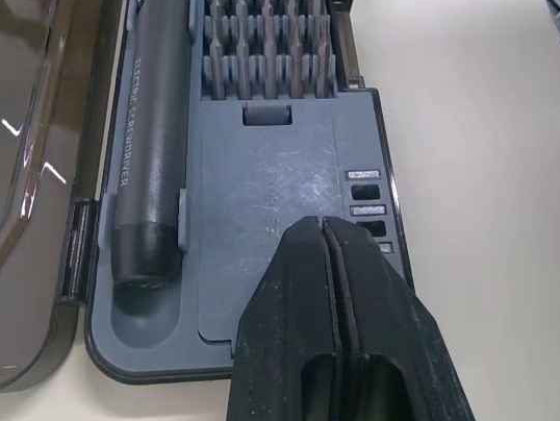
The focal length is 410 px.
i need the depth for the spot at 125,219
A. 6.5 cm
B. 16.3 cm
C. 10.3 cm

C

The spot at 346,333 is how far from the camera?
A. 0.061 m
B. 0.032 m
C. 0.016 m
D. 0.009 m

A

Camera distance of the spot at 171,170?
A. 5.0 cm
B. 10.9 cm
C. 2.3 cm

B

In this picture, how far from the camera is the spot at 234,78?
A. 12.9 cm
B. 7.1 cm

A

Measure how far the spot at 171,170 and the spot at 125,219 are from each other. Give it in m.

0.017 m

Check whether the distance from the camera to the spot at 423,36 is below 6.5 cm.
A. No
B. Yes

A

